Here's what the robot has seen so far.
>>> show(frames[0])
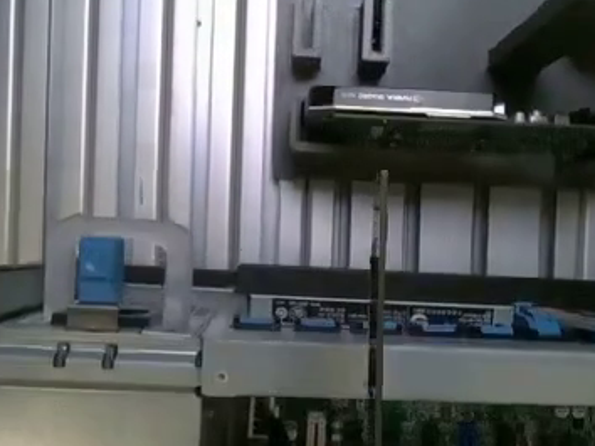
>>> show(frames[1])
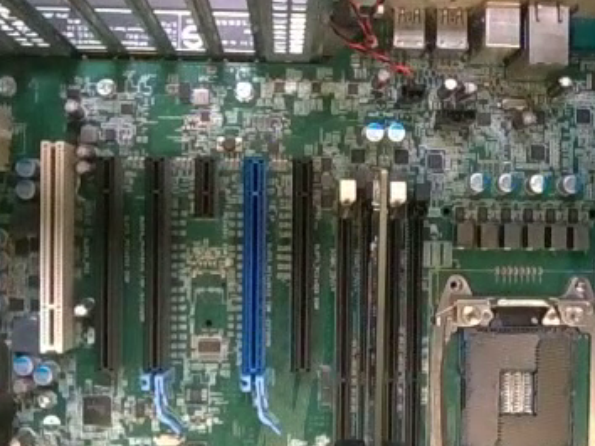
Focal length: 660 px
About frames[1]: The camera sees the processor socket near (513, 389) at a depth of 11.2 inches.
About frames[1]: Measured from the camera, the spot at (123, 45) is 11.0 inches away.
